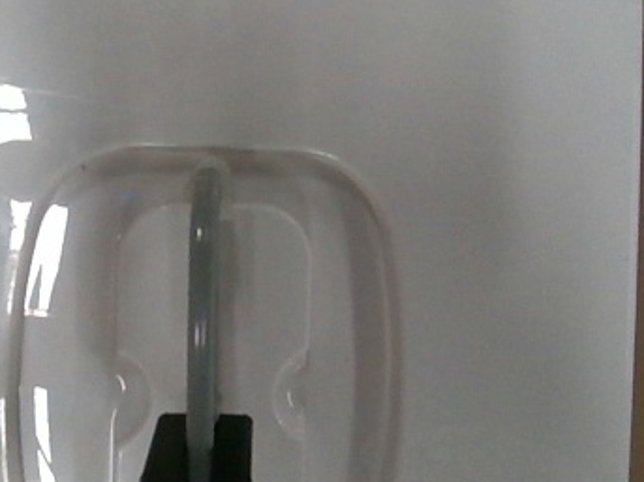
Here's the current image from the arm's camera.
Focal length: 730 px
Question: What distance is the spot at 353,197 from the camera at, in inches?
Answer: I'd say 7.7 inches.

Question: Let me know the depth of the spot at 278,21. I need it in inches.
Answer: The depth is 7.2 inches.

Question: Report the point-to-point distance between the spot at 278,21 and the spot at 273,40. I need it in inches.
Answer: Roughly 0.2 inches.

Question: Find the depth of the spot at 136,248. I need it in inches.
Answer: The depth is 7.3 inches.

Question: I want to know how far the spot at 320,135 is from the camera. I need it in inches.
Answer: Estimated at 7.5 inches.

Question: distance from camera to the spot at 109,467, in inches?
Answer: It's 7.4 inches away.

